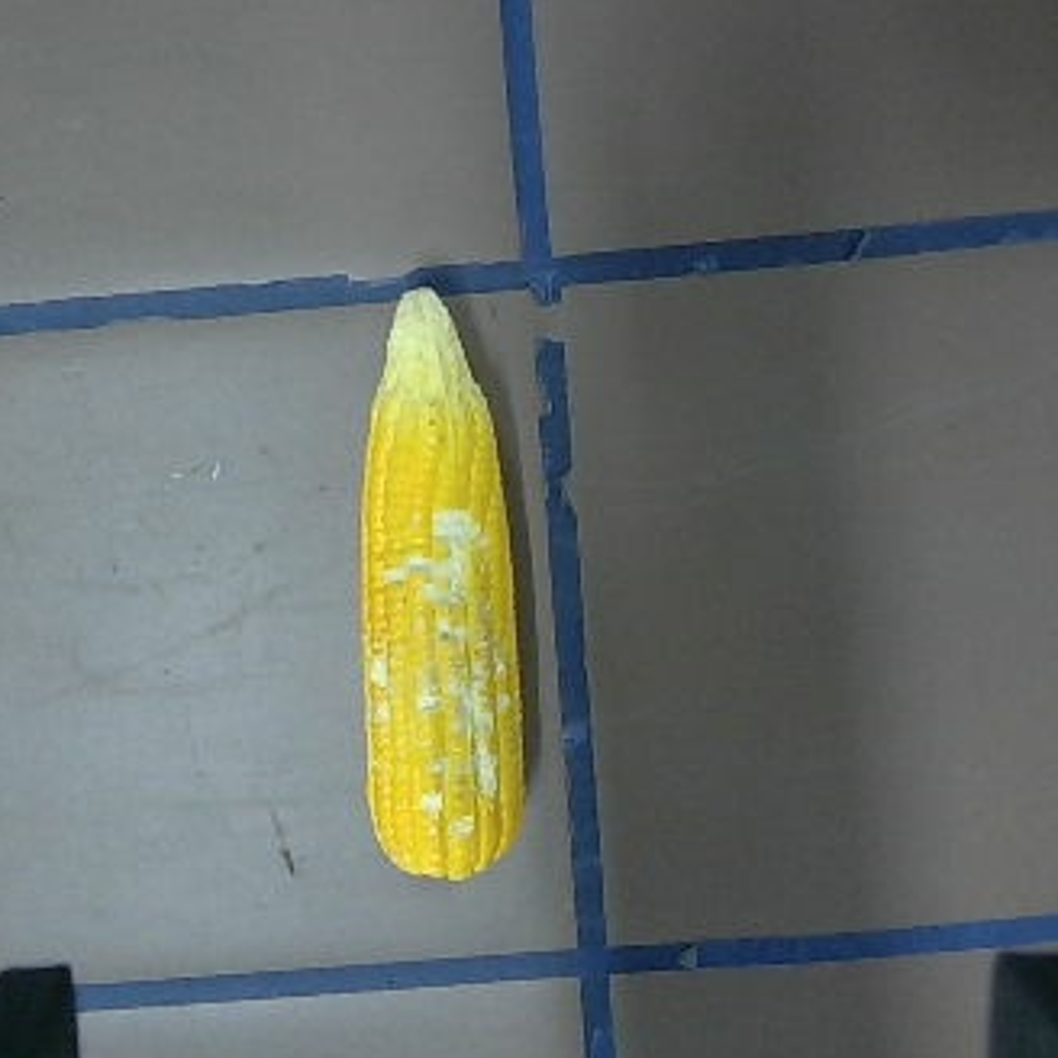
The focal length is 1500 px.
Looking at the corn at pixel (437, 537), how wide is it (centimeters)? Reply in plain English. Side to side, the width of the corn at pixel (437, 537) is about 4.5 centimeters.
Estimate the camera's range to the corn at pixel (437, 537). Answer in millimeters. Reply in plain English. In camera coordinates, the corn at pixel (437, 537) has a depth of 443 millimeters.
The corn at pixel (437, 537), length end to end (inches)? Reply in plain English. The overall length of the corn at pixel (437, 537) works out to 7.1 inches.
